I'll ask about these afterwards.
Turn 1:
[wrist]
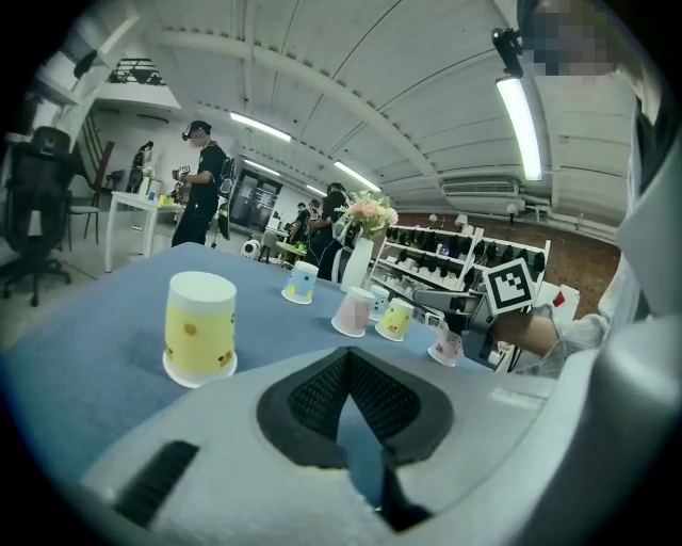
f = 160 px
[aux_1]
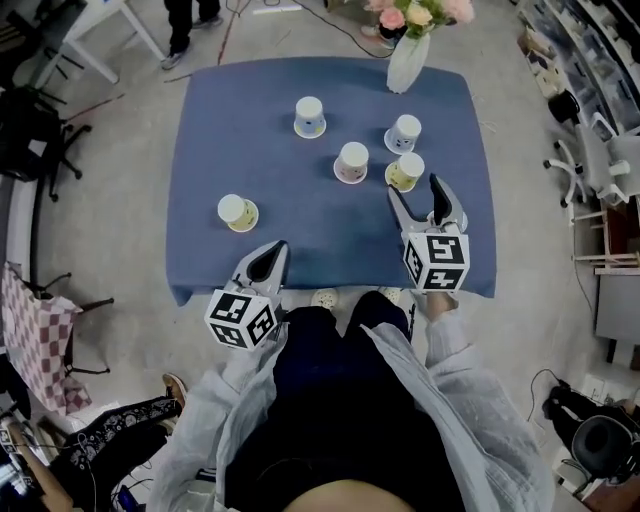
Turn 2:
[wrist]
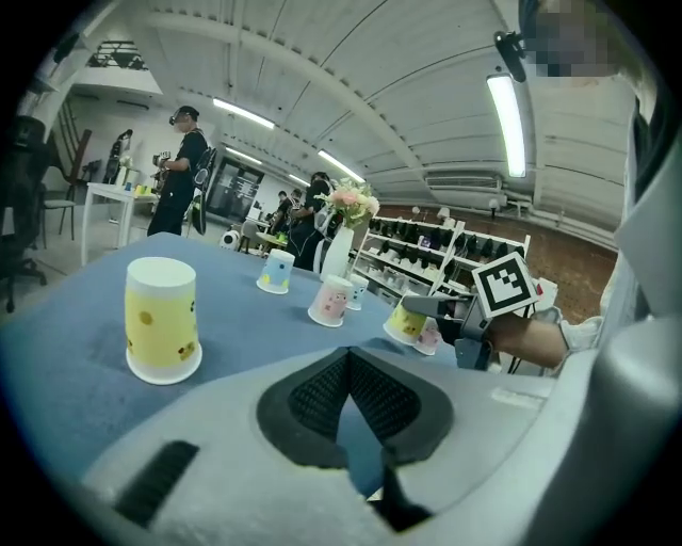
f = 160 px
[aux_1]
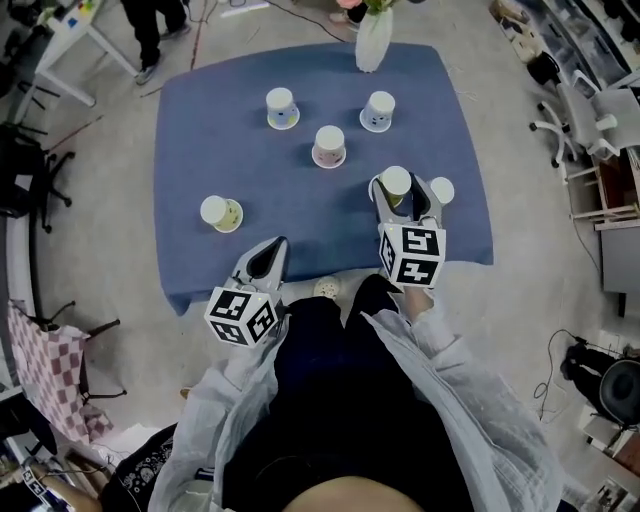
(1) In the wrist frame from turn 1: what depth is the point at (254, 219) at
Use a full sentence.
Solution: Along the camera's viewing axis, the point at (254, 219) is 16.3 ft out.
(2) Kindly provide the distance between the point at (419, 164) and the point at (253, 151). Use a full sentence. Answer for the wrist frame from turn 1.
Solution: distance from the point at (419, 164) to the point at (253, 151) is roughly 16.5 ft
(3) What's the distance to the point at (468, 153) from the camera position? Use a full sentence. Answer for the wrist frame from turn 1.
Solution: The estimated depth of the point at (468, 153) from the camera is 5.6 ft.
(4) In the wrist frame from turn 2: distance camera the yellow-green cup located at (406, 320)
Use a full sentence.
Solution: The range from the camera to the yellow-green cup located at (406, 320) is 0.8 ft.
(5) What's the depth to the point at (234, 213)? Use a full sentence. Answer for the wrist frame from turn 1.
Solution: From the look of it, the point at (234, 213) is 15.8 ft from the camera.
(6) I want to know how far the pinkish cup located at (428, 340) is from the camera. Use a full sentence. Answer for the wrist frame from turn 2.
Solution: In camera coordinates, the pinkish cup located at (428, 340) has a depth of 1.0 ft.
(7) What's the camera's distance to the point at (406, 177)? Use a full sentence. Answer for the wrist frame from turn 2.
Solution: Along the camera's viewing axis, the point at (406, 177) is 10.5 ft out.
